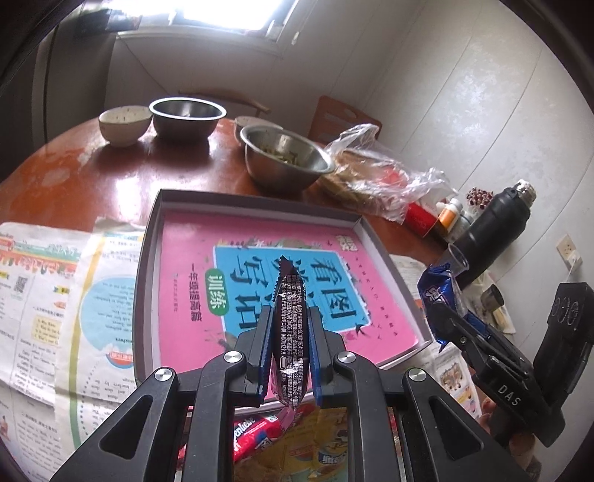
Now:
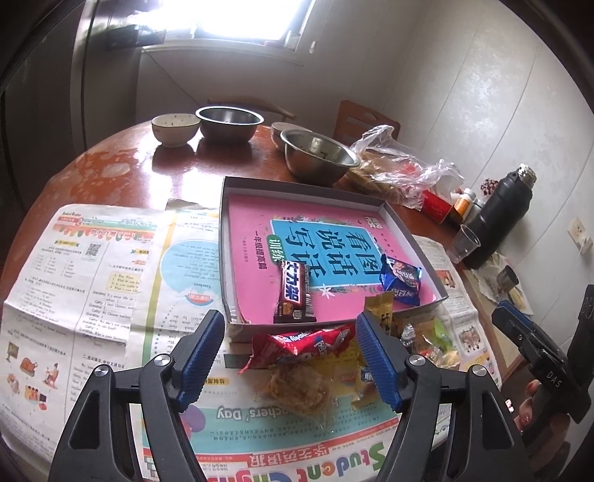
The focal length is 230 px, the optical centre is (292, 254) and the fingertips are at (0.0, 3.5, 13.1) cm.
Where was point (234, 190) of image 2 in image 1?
[172, 205]
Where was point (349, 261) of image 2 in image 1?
[312, 301]
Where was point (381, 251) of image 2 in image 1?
[354, 282]
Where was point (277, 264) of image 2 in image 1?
[216, 313]
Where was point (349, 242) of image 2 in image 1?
[314, 273]
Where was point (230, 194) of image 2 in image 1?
[166, 211]
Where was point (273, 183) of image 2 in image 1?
[221, 197]
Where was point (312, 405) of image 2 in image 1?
out of view
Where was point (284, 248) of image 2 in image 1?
[227, 288]
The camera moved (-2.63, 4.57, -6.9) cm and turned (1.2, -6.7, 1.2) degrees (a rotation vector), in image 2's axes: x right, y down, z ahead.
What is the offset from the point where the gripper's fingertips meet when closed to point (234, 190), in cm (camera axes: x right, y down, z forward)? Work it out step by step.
Match in image 1: (172, 205)
Lens distortion: too large to triangulate
Depth by eye ≈ 32.3 cm
Right of the camera ≈ -8.5 cm
Down from the camera ≈ -9.5 cm
Offset = (right, down, depth) − fingertips = (-8.5, -9.5, 32.3) − (0.0, 3.5, 13.1) = (-8.5, -13.0, 19.2) cm
Between the fingers? no
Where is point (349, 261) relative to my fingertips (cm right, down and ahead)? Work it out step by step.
Match in image 1: (312, 301)
Lens distortion: small
Corrected for the turn = (312, 301) rotated by (-1.2, 6.7, -1.2) degrees = (341, 306)
Disparity in y = 306 − 261 = 45 px
Pixels from centre = 306 − 254 = 52 px
Depth = (focal length × move down − pixels from centre × move ahead) / disparity = (230 × 4.57 − 52 × (-6.9)) / 45 = (1051.1 − (-358.8)) / 45 = 1409.9 / 45 = 31.3 cm
Right of the camera ≈ 7.9 cm
Down from the camera ≈ 1.0 cm
Offset = (right, down, depth) − fingertips = (7.9, 1.0, 31.3) − (0.0, 3.5, 13.1) = (7.9, -2.5, 18.2) cm
Between the fingers? no
